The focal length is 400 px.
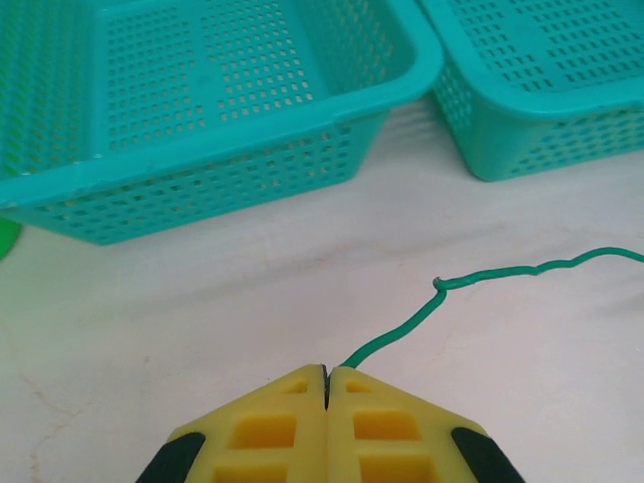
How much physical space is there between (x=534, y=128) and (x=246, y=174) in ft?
0.496

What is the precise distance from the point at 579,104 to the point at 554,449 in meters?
0.164

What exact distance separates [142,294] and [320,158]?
5.63 inches

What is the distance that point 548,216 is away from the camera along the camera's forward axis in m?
0.255

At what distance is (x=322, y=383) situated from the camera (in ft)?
0.266

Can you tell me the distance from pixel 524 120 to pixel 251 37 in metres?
0.266

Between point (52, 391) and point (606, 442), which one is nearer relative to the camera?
point (606, 442)

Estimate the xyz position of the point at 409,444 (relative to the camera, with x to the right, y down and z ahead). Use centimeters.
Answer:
(1.3, 3.1, 6.0)

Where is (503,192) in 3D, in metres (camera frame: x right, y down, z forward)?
(0.122, -0.033, 0.266)

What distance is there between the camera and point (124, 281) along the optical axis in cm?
25.9

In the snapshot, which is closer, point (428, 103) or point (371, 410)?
point (371, 410)

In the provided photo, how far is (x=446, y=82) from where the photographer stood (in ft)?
0.834

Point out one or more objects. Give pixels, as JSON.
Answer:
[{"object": "thin green cable", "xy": [443, 287]}]

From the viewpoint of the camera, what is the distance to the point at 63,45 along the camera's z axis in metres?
0.324

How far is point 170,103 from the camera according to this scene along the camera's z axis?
1.071 feet

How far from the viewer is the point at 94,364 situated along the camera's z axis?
0.235m

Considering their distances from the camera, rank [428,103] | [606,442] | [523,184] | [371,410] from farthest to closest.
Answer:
1. [428,103]
2. [523,184]
3. [606,442]
4. [371,410]

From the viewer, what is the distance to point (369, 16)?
0.233 m
